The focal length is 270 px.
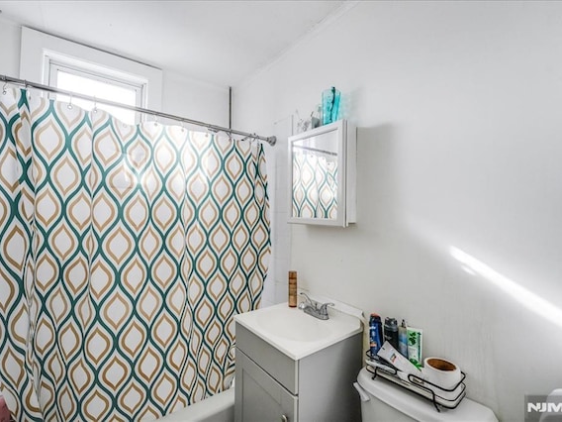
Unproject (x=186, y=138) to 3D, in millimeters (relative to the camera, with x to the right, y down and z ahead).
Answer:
(-527, -404, 1483)

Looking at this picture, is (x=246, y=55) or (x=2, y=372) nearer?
(x=2, y=372)

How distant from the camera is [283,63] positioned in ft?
5.99

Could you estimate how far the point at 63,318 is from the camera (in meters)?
1.15

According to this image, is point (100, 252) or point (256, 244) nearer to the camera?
point (100, 252)

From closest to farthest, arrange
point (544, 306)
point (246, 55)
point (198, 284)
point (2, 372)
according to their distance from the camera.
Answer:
1. point (544, 306)
2. point (2, 372)
3. point (198, 284)
4. point (246, 55)

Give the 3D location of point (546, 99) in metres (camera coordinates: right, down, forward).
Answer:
(0.79, -0.33, 0.84)

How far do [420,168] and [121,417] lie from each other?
1.78 meters

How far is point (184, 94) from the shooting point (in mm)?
2146

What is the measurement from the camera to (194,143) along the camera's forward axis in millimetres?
1513

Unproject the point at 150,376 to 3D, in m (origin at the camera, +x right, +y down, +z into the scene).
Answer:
(-0.66, 0.84, 1.35)

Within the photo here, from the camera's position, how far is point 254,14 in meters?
1.47

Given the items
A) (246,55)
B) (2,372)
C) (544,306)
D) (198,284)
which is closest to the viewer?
(544,306)

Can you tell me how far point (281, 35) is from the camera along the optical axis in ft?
5.44

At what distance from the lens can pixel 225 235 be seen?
5.35ft

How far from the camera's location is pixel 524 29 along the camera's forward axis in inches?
34.7

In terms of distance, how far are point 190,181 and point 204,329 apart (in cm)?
86

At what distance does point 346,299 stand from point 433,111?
93 cm

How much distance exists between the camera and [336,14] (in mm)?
1460

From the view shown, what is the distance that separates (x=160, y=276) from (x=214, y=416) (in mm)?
813

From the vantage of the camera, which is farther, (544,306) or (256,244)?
(256,244)

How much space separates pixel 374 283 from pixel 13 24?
2.46m

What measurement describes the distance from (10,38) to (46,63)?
0.60 ft
